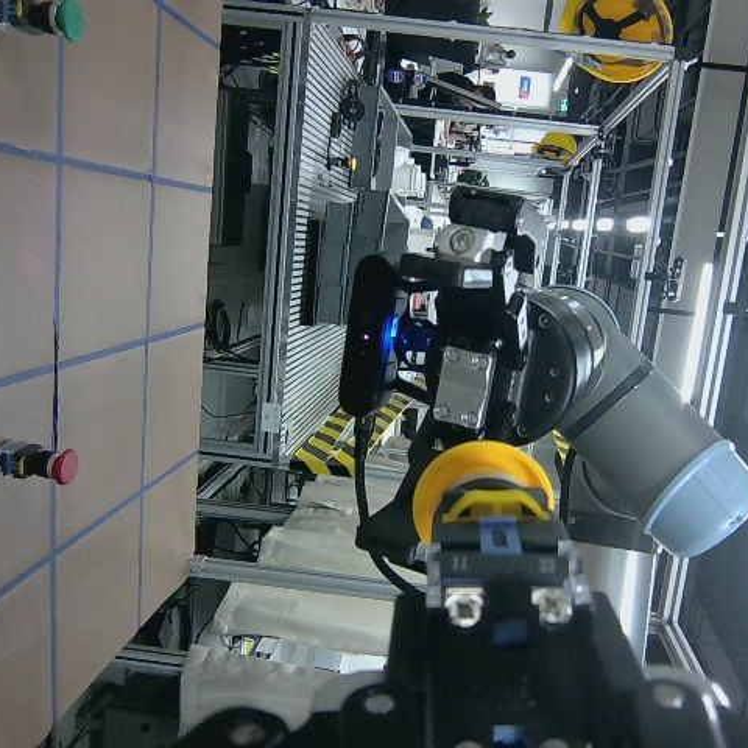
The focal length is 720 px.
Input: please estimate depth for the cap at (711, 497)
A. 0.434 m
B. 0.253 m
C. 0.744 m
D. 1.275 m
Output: A
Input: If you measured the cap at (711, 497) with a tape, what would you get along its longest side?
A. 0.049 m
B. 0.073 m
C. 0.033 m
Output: B
